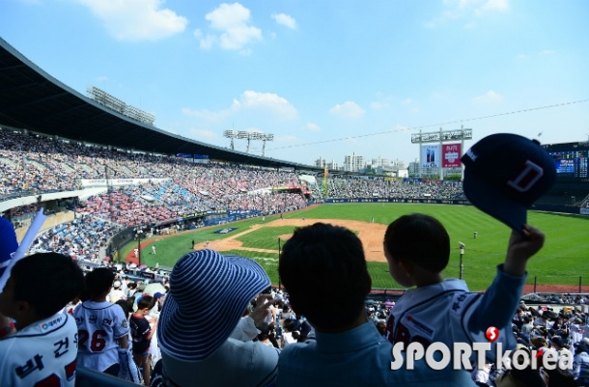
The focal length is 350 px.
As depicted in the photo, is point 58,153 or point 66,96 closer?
point 66,96

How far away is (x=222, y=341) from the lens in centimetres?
185

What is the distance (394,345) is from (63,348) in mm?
2281

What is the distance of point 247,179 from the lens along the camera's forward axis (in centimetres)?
6862

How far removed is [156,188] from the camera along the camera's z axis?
45625 mm

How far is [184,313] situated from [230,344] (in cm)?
32

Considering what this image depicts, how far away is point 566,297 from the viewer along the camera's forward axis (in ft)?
54.6

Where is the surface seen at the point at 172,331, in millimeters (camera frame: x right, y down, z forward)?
(-716, 809, 2029)

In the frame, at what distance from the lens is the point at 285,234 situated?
34156 mm

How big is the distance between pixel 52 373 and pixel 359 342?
2120mm

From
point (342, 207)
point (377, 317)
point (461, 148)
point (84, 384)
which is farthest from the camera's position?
point (461, 148)

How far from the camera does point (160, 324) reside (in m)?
2.26

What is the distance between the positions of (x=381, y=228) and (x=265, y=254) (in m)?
16.7

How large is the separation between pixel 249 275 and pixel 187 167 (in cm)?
6134

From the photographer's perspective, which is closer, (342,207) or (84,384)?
(84,384)

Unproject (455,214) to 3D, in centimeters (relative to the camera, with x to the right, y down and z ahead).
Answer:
(2218, 293, 4778)

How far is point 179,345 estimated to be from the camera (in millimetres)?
1925

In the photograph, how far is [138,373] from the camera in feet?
16.3

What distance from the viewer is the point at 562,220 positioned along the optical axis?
43.2m

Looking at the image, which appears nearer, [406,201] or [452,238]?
[452,238]

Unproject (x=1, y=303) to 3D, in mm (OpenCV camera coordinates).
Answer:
(-2050, 770, 2422)

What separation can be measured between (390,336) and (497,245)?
99.7ft

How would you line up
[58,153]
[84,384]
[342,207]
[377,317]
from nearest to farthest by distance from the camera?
[84,384] → [377,317] → [58,153] → [342,207]
